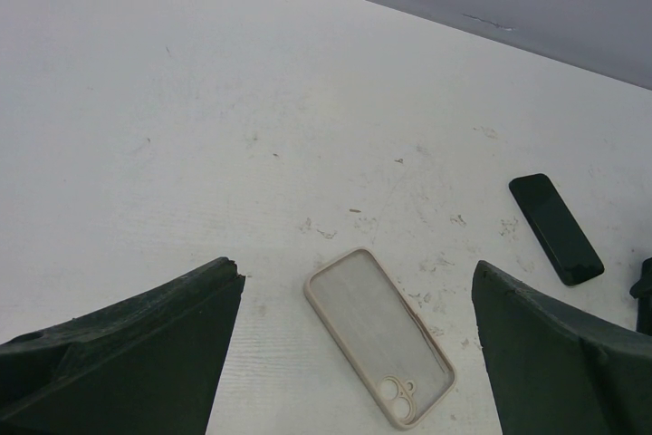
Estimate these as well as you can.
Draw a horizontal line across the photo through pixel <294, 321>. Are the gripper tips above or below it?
The gripper tips appear above pixel <294, 321> in the photo.
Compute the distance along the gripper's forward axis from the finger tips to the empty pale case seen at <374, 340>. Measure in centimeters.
Along the tool axis, the empty pale case seen at <374, 340> sits beyond the tool tip by 5.6 cm.
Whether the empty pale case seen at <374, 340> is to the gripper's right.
yes
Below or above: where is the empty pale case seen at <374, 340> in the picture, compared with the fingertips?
In the picture, the empty pale case seen at <374, 340> is below the fingertips.
